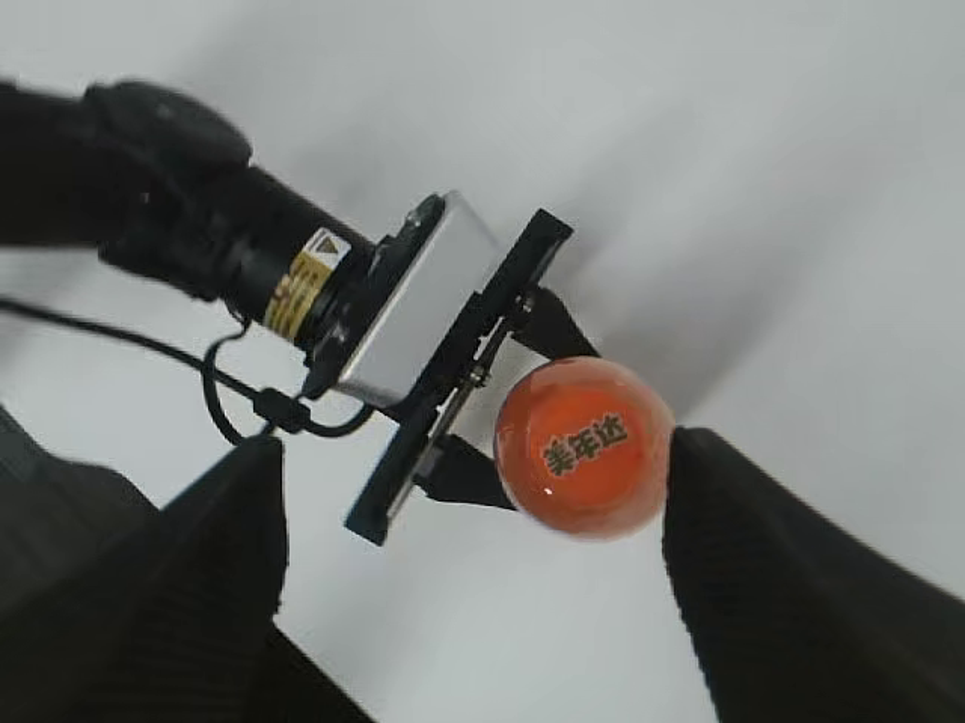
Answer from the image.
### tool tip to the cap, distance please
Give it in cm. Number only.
6.5

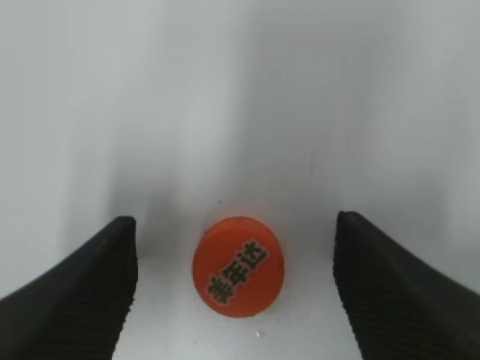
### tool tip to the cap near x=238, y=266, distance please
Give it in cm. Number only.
1.3

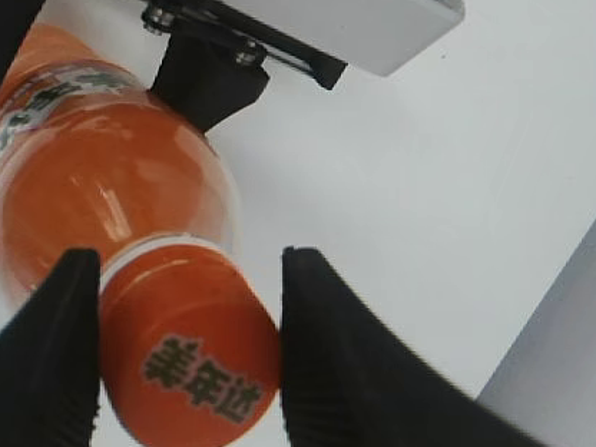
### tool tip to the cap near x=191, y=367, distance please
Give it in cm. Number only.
1.8

